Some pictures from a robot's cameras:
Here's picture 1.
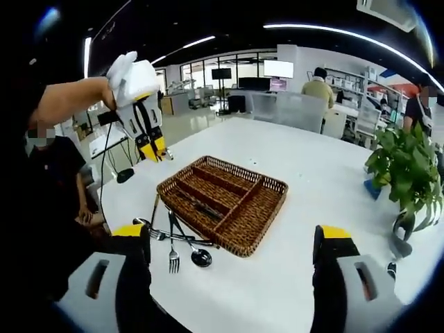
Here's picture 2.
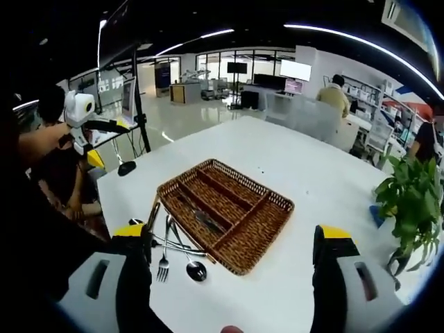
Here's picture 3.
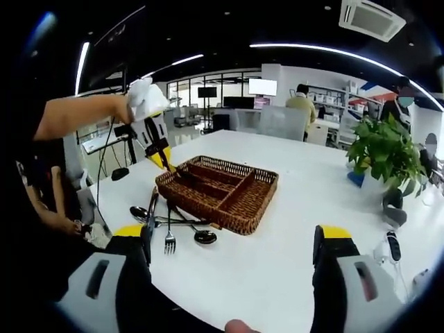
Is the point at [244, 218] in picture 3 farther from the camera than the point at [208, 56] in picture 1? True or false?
false

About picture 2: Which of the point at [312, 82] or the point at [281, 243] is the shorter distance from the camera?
the point at [281, 243]

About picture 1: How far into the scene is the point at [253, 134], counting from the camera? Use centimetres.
about 93.0 cm

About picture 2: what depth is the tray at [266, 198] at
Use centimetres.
about 43.6 cm

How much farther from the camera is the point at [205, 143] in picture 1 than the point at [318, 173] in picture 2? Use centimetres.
20.1 cm

